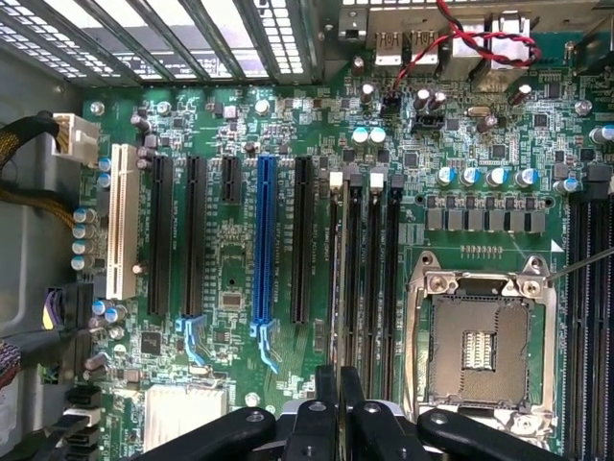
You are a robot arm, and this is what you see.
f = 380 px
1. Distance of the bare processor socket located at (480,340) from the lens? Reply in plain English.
The depth at the bare processor socket located at (480,340) is 19.9 cm.
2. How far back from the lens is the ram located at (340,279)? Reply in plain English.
The camera's distance to the ram located at (340,279) comes out to 20.6 cm.
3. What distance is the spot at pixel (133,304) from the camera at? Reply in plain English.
Along the camera's viewing axis, the spot at pixel (133,304) is 22.1 cm out.
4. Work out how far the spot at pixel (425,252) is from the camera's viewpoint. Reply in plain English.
Relative to the camera, the spot at pixel (425,252) sits at a depth of 20.3 cm.
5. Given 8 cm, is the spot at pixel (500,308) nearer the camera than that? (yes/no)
No.
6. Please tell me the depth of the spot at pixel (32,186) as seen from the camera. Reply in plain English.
The spot at pixel (32,186) has a depth from the camera of 19.9 cm.
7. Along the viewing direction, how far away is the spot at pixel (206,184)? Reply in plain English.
The distance between the lens and the spot at pixel (206,184) is 21.7 cm.
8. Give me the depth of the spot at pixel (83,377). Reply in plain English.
Relative to the camera, the spot at pixel (83,377) sits at a depth of 21.5 cm.
